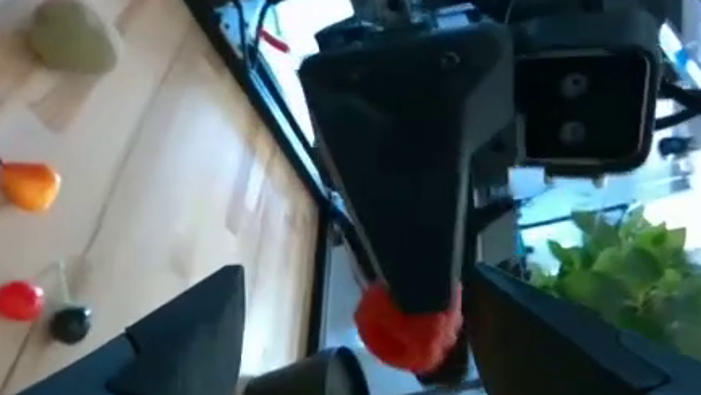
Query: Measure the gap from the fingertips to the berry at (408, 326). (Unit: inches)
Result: About 0.6 inches straight-line.
